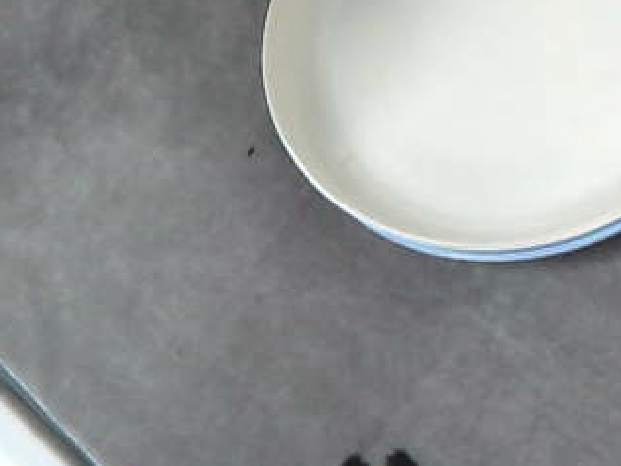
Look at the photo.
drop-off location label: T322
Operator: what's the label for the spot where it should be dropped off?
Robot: T322
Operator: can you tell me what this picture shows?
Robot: a shallow white dish with a blue outer side sits on a mottled grey surface, with two dark tips poking in at the bottom edge and a bit of something white in the lower left corner.
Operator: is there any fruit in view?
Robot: no, there isn't
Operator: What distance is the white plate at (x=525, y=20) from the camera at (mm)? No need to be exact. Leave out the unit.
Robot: 380
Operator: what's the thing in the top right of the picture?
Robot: a round white dish with a blue outside
